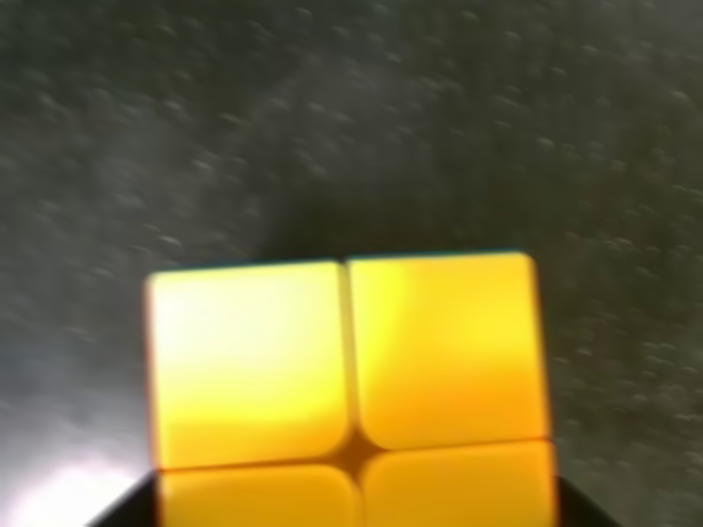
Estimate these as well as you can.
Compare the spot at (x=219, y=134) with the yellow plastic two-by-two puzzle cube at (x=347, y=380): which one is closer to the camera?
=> the yellow plastic two-by-two puzzle cube at (x=347, y=380)
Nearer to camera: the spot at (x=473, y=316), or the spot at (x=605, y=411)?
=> the spot at (x=473, y=316)
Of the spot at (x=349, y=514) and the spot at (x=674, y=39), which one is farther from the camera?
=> the spot at (x=674, y=39)
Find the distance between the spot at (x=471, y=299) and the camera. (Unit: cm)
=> 8.6 centimetres
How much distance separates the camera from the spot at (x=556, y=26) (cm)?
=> 14.8 centimetres
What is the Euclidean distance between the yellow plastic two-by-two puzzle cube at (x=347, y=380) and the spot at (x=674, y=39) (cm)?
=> 12.3 centimetres
